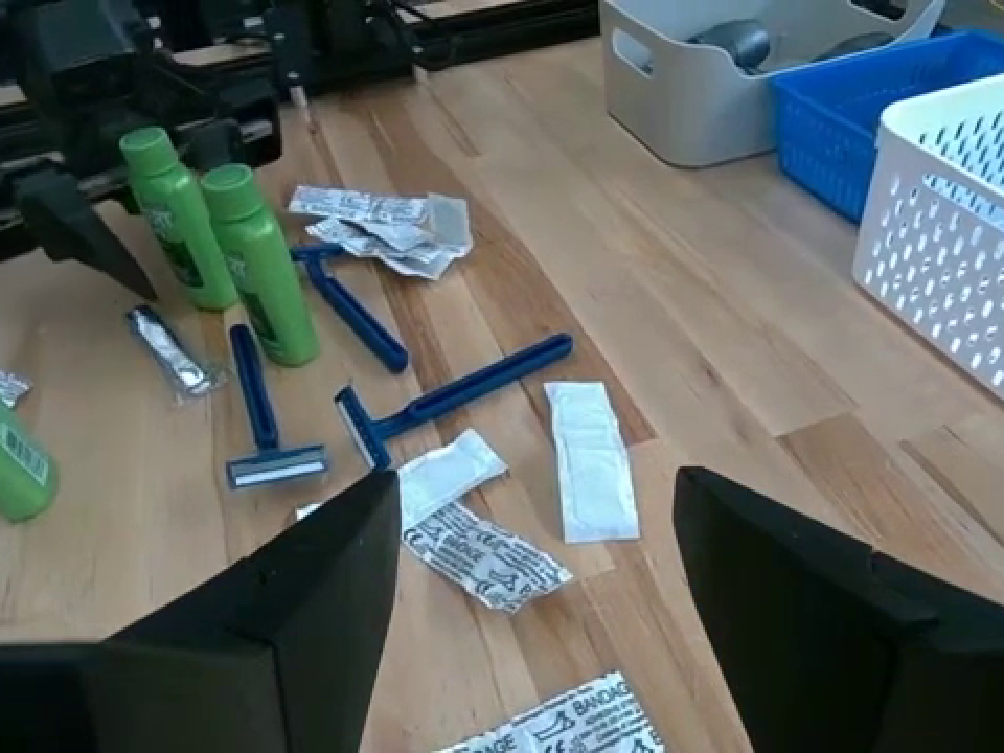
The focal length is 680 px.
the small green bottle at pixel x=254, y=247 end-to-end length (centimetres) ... 10.0
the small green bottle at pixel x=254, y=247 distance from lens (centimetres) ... 29.3
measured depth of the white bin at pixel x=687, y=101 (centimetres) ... 41.9
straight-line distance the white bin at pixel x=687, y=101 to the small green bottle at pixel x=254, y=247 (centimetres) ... 28.2
